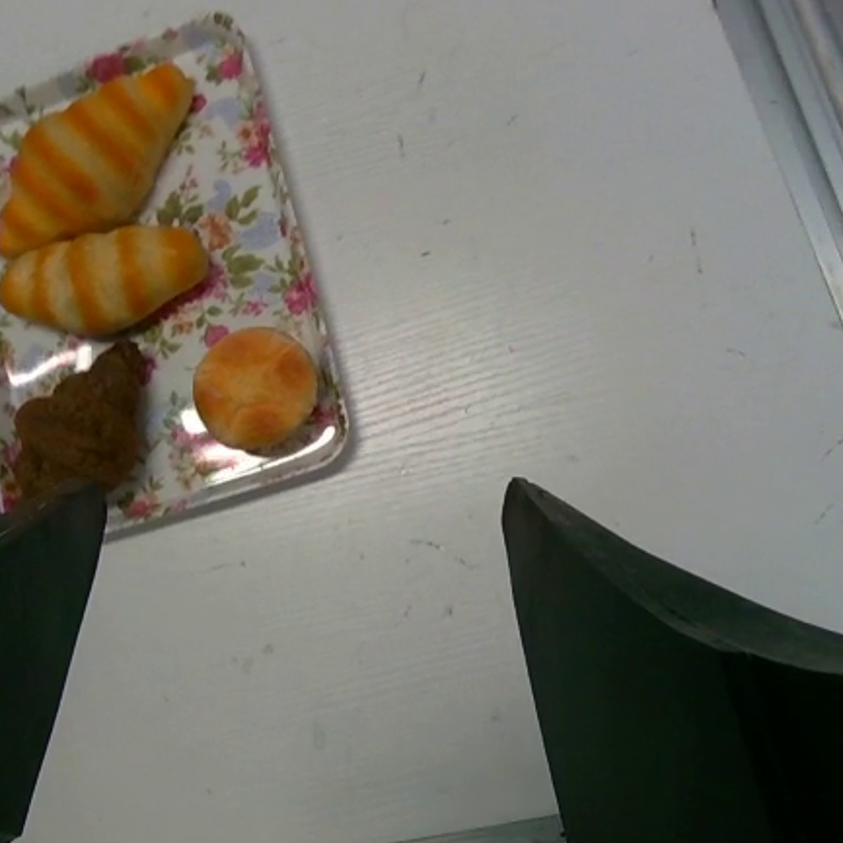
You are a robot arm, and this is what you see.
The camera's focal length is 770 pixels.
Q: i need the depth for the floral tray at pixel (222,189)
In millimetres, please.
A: around 465 millimetres
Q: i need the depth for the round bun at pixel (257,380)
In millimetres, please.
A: around 399 millimetres
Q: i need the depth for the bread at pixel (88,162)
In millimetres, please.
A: around 436 millimetres
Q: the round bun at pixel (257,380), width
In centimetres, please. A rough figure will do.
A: around 7 centimetres
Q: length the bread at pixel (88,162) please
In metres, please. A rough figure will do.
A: around 0.13 metres
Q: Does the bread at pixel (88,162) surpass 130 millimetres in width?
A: nope
